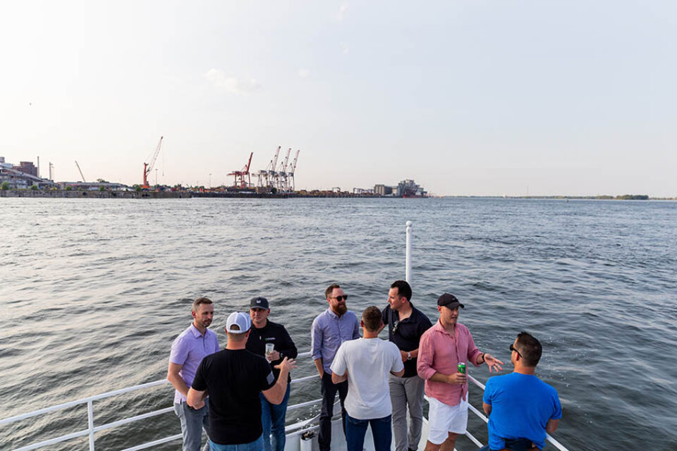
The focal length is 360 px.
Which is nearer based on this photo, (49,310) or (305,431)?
(305,431)

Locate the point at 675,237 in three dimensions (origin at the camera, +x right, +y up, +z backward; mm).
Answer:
(40032, -1464, -43000)

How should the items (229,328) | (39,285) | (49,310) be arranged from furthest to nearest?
(39,285)
(49,310)
(229,328)

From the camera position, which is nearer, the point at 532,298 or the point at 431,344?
the point at 431,344

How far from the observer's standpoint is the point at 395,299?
4102mm

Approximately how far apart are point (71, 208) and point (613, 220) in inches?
4359

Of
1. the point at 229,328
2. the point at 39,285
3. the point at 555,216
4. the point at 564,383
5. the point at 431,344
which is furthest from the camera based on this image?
the point at 555,216

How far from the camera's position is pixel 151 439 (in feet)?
23.0

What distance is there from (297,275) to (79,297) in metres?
10.4

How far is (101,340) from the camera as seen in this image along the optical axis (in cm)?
1162

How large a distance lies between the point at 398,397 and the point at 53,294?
1892 cm

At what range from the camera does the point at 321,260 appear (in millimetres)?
25906

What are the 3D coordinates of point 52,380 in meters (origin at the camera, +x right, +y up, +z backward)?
(-7.35, -3.98, -9.31)

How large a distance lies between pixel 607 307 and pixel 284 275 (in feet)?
51.7

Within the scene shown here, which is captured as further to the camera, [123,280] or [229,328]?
[123,280]

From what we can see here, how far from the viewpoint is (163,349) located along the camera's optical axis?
10.9m

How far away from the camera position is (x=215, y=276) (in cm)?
2047

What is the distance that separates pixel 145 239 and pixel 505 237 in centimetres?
3728

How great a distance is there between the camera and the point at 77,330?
41.1ft

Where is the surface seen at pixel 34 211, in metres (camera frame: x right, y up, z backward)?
(-58.24, 2.77, -69.38)

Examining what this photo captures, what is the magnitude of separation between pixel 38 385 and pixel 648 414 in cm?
1433

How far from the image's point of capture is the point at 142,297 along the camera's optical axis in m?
16.3

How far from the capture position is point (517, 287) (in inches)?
732
